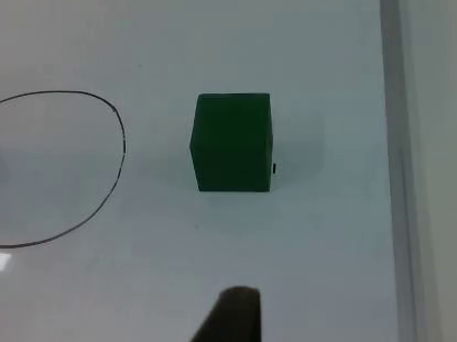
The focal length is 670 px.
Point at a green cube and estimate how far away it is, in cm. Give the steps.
Location: (230, 142)
Edge pixels: (231, 94), (231, 191)
Apparent span = 191 - 94 = 97 px
Real span ≈ 6.7 cm
Distance = focal length × real span / apparent span = 670 × 6.7 / 97 = 46.3 cm
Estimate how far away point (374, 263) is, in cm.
41.9
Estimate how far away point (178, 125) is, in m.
0.51
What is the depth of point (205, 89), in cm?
52.8
